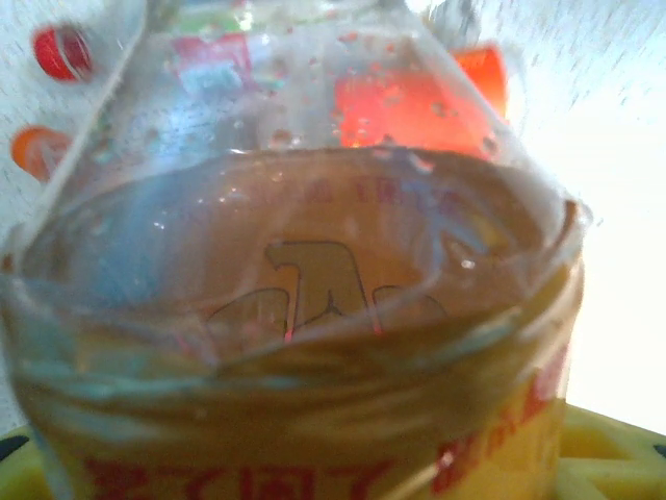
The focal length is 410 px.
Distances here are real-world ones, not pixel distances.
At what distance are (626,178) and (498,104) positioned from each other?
0.106 metres

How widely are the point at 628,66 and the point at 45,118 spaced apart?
0.366 m

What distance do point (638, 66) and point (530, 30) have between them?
6.3 centimetres

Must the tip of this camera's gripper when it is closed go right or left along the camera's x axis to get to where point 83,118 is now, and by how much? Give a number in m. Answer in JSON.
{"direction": "left", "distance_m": 0.167}

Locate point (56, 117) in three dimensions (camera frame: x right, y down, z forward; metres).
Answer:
(-0.186, -0.089, 0.270)

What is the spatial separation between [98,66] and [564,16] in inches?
11.43

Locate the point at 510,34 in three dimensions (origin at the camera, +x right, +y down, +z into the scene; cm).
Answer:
(10.5, -12.7, 23.7)

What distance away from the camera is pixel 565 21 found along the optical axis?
0.234 metres

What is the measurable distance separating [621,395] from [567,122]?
0.508 ft

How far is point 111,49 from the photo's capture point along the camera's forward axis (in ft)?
0.880

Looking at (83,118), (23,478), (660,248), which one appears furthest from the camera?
(83,118)

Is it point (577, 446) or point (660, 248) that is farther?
point (660, 248)

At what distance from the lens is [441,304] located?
0.317 metres

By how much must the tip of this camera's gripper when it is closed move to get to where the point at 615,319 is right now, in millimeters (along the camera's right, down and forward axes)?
(155, 4, 129)

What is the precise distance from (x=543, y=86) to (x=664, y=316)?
0.144 m

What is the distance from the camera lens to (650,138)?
22.5cm

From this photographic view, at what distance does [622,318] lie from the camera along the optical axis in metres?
0.222

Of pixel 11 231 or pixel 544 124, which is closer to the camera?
pixel 544 124

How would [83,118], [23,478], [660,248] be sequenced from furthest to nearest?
[83,118] > [660,248] > [23,478]

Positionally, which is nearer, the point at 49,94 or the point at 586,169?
the point at 586,169

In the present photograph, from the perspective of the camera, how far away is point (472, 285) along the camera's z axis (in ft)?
1.052

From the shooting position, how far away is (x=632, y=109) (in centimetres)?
22.7

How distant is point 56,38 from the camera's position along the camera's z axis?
22.3cm

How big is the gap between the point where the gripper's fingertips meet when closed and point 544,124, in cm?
21.3

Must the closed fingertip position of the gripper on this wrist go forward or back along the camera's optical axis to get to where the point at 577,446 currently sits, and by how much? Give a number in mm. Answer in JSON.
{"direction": "back", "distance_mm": 30}

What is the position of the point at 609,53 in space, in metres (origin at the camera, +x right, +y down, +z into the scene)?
(0.159, -0.112, 0.230)

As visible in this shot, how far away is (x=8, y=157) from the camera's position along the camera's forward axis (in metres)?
0.273
